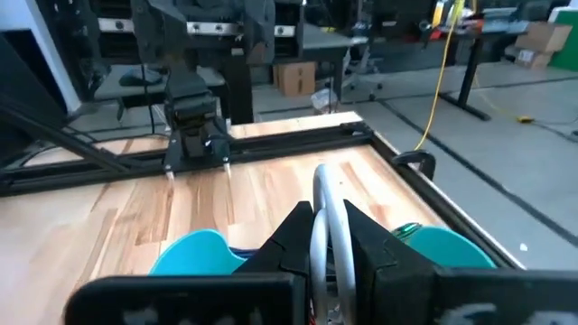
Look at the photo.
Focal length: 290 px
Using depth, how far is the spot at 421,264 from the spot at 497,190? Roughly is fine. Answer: 217cm
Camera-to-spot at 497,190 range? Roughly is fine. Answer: 183cm
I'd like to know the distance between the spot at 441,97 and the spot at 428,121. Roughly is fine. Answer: 71cm
